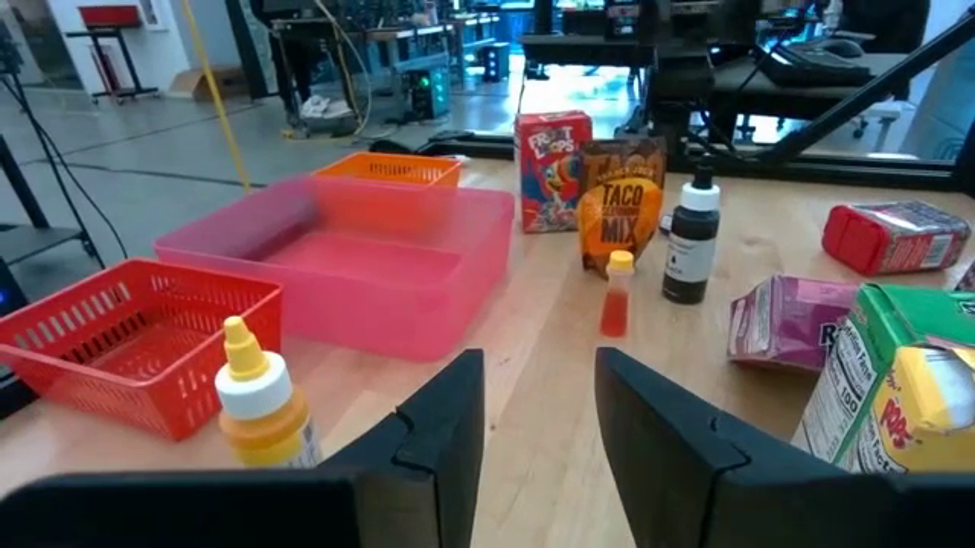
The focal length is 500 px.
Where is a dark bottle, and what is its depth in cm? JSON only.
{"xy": [692, 244], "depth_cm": 37.9}
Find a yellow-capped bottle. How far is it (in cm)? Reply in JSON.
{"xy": [265, 417], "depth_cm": 19.6}
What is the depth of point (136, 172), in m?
3.461
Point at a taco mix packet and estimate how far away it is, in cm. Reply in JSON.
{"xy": [625, 162], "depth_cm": 40.8}
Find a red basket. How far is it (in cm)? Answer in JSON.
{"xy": [113, 347], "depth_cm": 36.5}
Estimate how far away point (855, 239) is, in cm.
43.8
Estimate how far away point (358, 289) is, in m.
0.326
